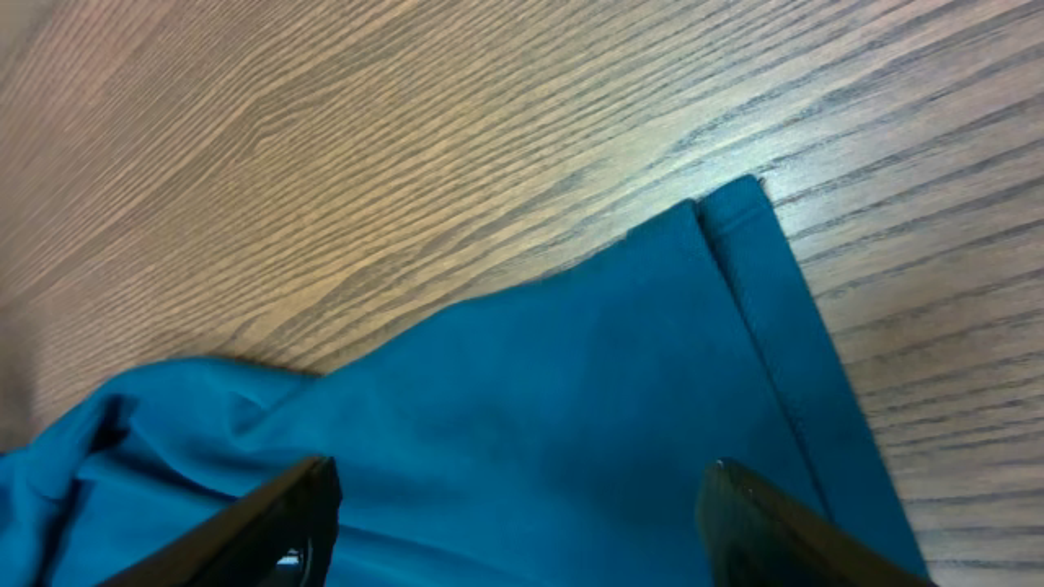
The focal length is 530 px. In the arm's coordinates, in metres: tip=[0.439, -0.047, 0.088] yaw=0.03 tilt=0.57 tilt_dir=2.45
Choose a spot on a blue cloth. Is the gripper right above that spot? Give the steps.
Blue cloth: pixel (524, 431)
Where the gripper would land: (638, 380)
Gap right in the picture: about -0.043 m
Gap up in the picture: about -0.025 m
Picture right, in the arm's axes = (cos(yaw), sin(yaw)) = (cos(0.03), sin(0.03)) = (1.000, 0.030)
Picture up, in the arm's axes = (-sin(yaw), cos(yaw)) = (-0.030, 1.000)
Move = gap right * picture right + gap up * picture up = -0.043 * (1.000, 0.030) + (-0.025) * (-0.030, 1.000) = (-0.042, -0.026) m
New position = tip + move = (0.439, -0.047) + (-0.042, -0.026) = (0.397, -0.073) m
Distance to move = sqrt((-0.042)^2 + (-0.026)^2) = 0.049 m
Lined up (within 0.02 m)? 0.049 >= 0.02, so no
